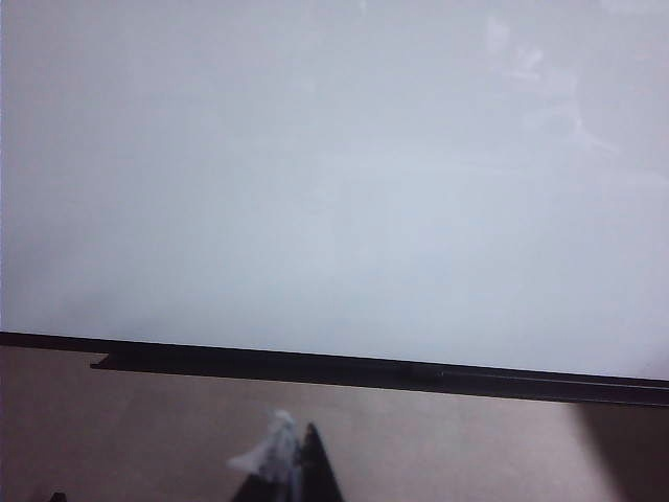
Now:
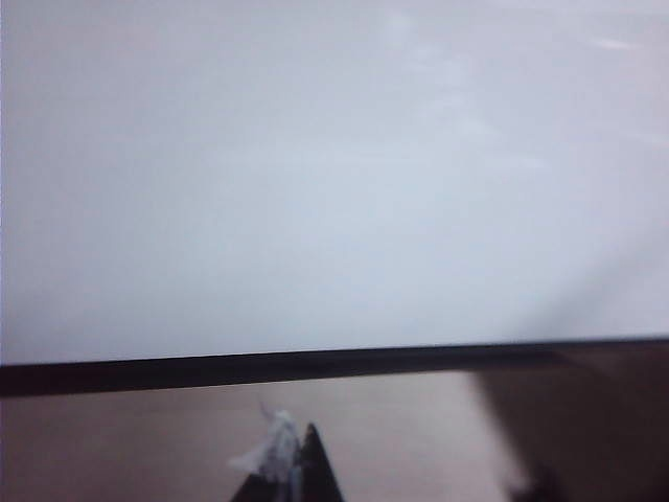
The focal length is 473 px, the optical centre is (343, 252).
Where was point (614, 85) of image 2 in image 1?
out of view
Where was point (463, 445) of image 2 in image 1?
[563, 478]
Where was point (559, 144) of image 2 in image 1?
out of view
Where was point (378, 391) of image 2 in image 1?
[472, 410]
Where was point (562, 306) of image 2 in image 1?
out of view
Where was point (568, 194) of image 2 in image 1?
out of view
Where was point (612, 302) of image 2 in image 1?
out of view
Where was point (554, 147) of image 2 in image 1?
out of view
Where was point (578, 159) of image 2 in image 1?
out of view
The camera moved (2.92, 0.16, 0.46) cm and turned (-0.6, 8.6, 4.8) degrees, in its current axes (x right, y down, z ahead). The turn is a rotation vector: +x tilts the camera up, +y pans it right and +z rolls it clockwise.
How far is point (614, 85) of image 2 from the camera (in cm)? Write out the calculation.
Same point in image 1: out of view, so can't triangulate
Depth ≈ 39.6 cm
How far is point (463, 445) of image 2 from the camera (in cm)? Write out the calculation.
Same point in image 1: (563, 478)
Lens distortion: small
Corrected for the turn = (563, 478) rotated by (0.6, -8.6, -4.8) degrees = (497, 444)
Disparity in x = 497 − 463 = 34 px
Pixels from centre = 497 − 343 = 154 px
Depth = (focal length × move right − pixels from centre × move ahead) / disparity = (473 × 2.92 − 154 × 0.46) / 34 = (1381.16 − 70.84) / 34 = 1310.32 / 34 = 38.5 cm
